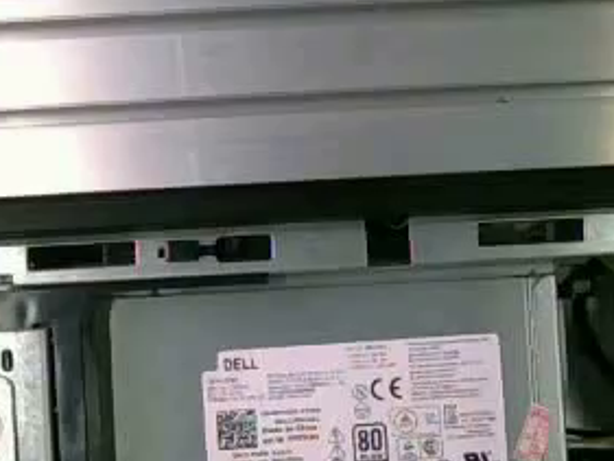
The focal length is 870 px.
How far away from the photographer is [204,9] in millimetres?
402

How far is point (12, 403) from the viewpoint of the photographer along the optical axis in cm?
20.9

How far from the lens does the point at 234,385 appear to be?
8.69 inches

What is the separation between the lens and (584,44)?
39.7cm

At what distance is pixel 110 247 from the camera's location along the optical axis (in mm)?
217

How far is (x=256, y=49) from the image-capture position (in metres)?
0.399

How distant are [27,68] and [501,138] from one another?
21.5 cm

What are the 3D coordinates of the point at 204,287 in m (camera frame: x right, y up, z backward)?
(-0.026, -0.015, -0.224)

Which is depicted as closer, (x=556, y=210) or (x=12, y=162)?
(x=556, y=210)

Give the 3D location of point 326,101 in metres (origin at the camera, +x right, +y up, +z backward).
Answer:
(0.009, 0.057, -0.395)

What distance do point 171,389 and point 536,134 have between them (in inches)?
9.27

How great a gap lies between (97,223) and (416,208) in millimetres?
79

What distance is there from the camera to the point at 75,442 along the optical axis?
0.210 metres

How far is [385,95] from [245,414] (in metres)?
0.212

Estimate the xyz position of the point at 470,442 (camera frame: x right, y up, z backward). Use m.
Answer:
(0.042, -0.055, -0.218)

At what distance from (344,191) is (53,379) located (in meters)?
0.085

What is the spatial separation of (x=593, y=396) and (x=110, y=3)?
277 millimetres

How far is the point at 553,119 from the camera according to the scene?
0.393 meters

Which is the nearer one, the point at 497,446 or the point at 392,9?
the point at 497,446

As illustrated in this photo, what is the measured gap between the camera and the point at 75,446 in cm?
21.0
